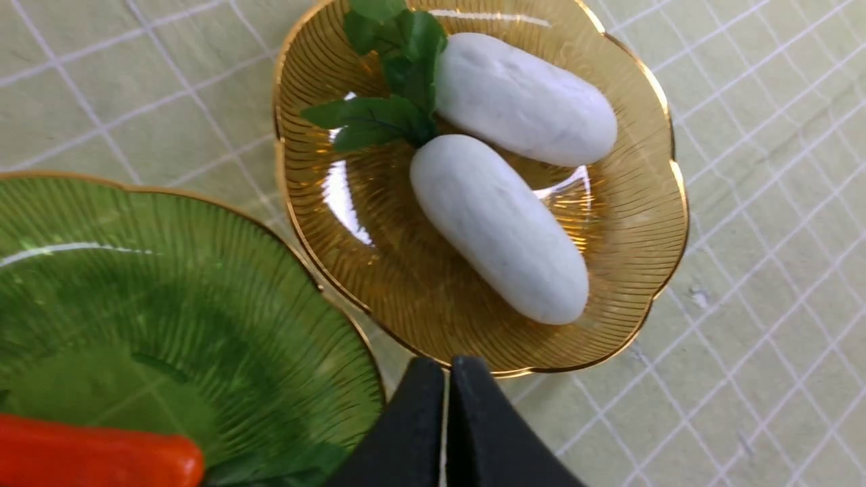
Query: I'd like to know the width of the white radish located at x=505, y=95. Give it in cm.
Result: 5.3
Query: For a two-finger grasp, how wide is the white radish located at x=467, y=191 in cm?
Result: 5.0
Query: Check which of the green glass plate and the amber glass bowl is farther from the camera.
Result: amber glass bowl
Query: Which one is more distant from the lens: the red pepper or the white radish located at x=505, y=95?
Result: white radish
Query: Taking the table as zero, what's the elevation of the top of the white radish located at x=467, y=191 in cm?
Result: 5.1
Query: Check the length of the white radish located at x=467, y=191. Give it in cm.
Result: 12.5
